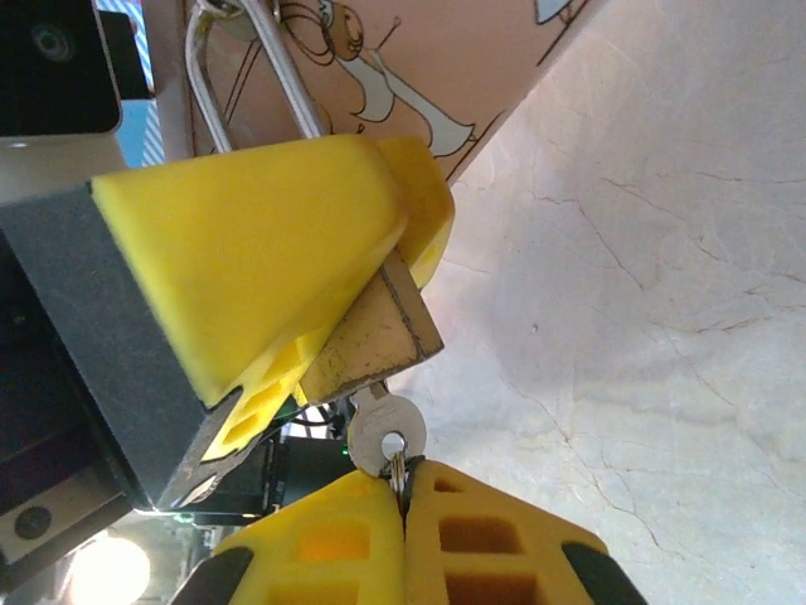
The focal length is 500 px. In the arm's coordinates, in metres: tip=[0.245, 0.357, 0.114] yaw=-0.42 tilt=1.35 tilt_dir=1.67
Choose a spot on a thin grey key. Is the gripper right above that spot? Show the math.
Thin grey key: pixel (385, 441)
Where the gripper would land: (405, 491)
Gap right in the image: about 0.008 m (measured parallel to the ground, though from here the point appears left of the landing spot)
Gap up in the image: about 0.007 m
Image right, in the arm's axes = (cos(yaw), sin(yaw)) = (cos(-0.42), sin(-0.42)) = (0.913, -0.408)
Image up, in the arm's axes = (-sin(yaw), cos(yaw)) = (0.408, 0.913)
Move = gap right * image right + gap up * image up = 0.008 * (0.913, -0.408) + 0.007 * (0.408, 0.913) = (0.010, 0.003) m
New position = tip + move = (0.245, 0.357) + (0.010, 0.003) = (0.255, 0.360) m
Length of the move = sqrt(0.010^2 + 0.003^2) = 0.010 m
Lined up (within 0.02 m)? 0.010 < 0.02, so yes
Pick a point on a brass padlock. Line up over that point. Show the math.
Brass padlock: pixel (375, 337)
Where the gripper would land: (405, 491)
Gap right in the image: about 0.022 m (measured parallel to the ground, though from here the point appears left of the landing spot)
Gap up in the image: about 0.019 m
Image right, in the arm's axes = (cos(yaw), sin(yaw)) = (cos(-0.42), sin(-0.42)) = (0.913, -0.408)
Image up, in the arm's axes = (-sin(yaw), cos(yaw)) = (0.408, 0.913)
Move = gap right * image right + gap up * image up = 0.022 * (0.913, -0.408) + 0.019 * (0.408, 0.913) = (0.028, 0.008) m
New position = tip + move = (0.245, 0.357) + (0.028, 0.008) = (0.273, 0.365) m
Length of the move = sqrt(0.028^2 + 0.008^2) = 0.029 m
Lined up to begin with (within 0.02 m)? 0.029 >= 0.02, so no
